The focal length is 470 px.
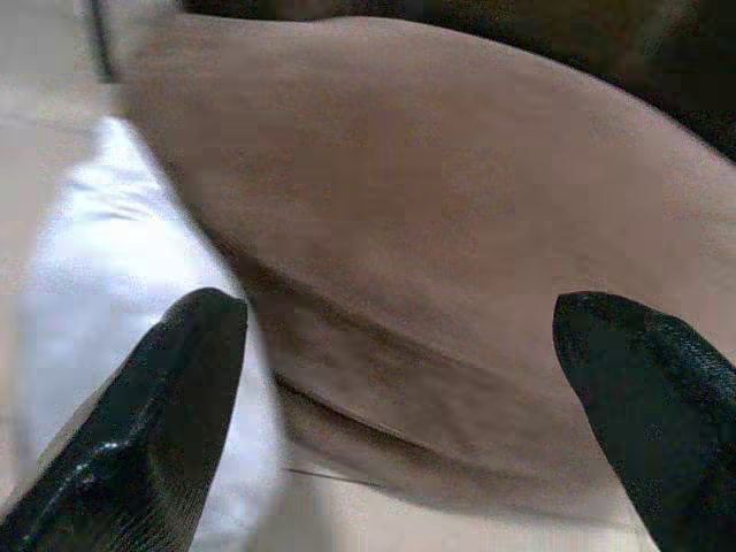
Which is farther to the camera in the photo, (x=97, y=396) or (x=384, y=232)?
(x=384, y=232)

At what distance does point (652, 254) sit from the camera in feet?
0.995

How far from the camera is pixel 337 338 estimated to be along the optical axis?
0.311m

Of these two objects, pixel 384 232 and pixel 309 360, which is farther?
pixel 309 360

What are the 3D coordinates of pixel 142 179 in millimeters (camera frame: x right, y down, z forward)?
(-139, -58, 285)

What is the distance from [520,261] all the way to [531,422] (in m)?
0.105

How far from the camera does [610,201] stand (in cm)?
32.5

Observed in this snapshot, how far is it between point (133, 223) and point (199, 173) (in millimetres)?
78

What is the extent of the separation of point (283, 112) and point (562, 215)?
8.22 inches

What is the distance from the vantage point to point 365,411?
358 millimetres

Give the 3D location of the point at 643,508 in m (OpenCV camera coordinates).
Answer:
(0.044, 0.038, 0.075)

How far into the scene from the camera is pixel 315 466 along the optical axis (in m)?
0.538

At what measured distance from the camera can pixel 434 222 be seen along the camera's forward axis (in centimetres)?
29.1

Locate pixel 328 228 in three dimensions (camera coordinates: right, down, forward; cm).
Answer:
(-2.5, -2.8, 29.0)

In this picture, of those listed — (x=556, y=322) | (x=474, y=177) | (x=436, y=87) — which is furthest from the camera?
(x=436, y=87)

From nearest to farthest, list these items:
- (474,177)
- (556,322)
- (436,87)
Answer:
1. (556,322)
2. (474,177)
3. (436,87)

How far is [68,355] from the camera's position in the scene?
196mm

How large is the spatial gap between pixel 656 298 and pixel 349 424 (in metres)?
0.252

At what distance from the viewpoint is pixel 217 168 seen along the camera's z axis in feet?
1.031

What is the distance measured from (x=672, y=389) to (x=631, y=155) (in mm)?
375

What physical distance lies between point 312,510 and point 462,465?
21.0 cm

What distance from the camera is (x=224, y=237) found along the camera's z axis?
30.4 centimetres

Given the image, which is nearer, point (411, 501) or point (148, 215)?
point (148, 215)
